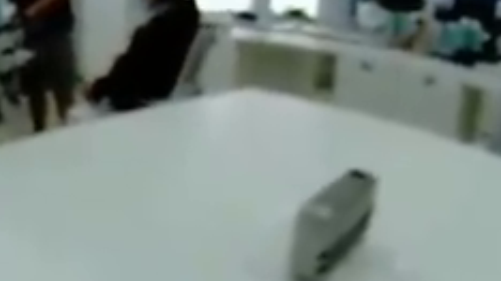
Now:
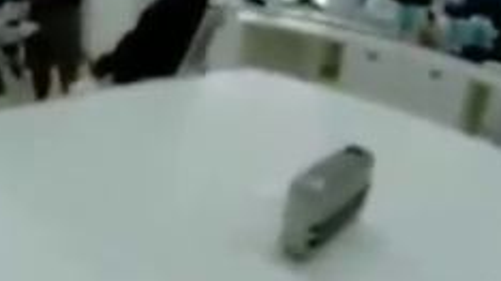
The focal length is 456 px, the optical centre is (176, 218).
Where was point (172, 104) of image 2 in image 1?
[172, 130]
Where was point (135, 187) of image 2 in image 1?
[144, 220]
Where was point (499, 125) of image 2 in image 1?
[496, 129]
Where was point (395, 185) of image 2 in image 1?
[400, 204]
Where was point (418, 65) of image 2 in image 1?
[412, 73]
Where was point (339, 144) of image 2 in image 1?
[343, 169]
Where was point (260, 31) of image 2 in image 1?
[252, 47]
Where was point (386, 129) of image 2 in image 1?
[387, 145]
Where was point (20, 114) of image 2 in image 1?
[23, 147]
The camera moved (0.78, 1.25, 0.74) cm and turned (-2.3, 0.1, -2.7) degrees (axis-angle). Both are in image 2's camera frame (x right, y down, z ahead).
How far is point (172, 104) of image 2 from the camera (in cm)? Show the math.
Match in image 1: (172, 130)
Lens distortion: small
With the camera's turn undone = (172, 130) rotated by (2.3, -0.1, 2.7) degrees = (176, 111)
Parallax in y = 111 - 104 = 7 px, too small to triangulate
Depth by eye ~ 75.3 cm
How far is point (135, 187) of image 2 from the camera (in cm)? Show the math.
Match in image 1: (144, 220)
Lens distortion: small
With the camera's turn undone = (144, 220) rotated by (2.3, -0.1, 2.7) degrees = (144, 200)
Parallax in y = 200 - 187 = 13 px
Pixels from centre = 200 - 218 = -18 px
Depth = (focal length * move down - pixels from centre * move ahead) / parallax = (456 * 1.25 - (-18) * 0.74) / 13 = (570 - (-13.32)) / 13 = 583.32 / 13 = 44.9 cm
